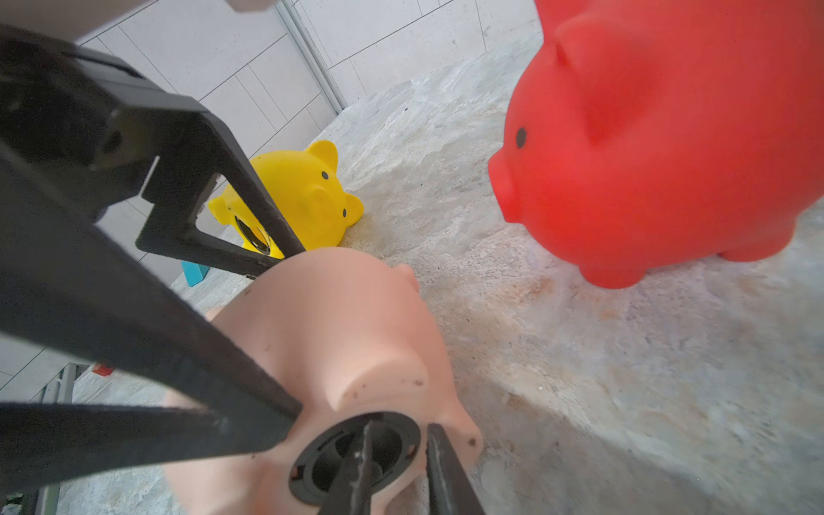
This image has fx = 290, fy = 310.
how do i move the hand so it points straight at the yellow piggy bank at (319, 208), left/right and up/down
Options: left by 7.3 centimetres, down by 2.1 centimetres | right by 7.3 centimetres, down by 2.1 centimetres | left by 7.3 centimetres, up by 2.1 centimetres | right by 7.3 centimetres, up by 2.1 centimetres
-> left by 7.3 centimetres, up by 2.1 centimetres
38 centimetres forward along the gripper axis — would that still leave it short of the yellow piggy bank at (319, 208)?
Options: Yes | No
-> No
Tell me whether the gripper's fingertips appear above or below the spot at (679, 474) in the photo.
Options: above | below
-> above
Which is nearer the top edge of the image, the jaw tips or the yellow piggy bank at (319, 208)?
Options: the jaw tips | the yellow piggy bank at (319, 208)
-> the yellow piggy bank at (319, 208)
